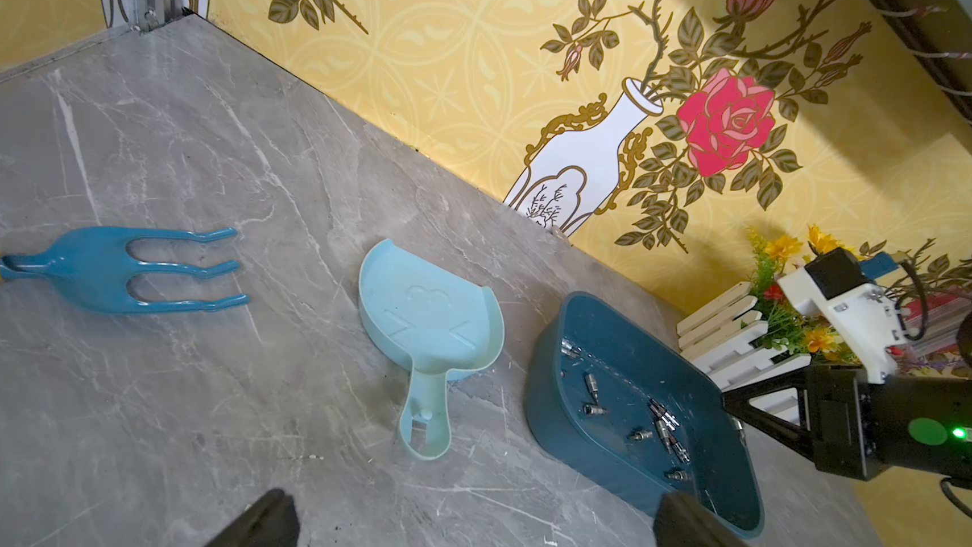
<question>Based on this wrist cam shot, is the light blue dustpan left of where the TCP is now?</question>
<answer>yes</answer>
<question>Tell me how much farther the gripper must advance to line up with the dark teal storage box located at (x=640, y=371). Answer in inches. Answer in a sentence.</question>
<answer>I'd say 12.0 inches.</answer>
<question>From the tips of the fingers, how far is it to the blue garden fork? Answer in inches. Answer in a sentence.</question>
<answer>Distance is 11.1 inches.</answer>
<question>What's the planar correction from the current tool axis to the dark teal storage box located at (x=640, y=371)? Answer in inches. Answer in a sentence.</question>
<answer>It's 7.9 inches right and 7.5 inches down in the gripper's frame.</answer>
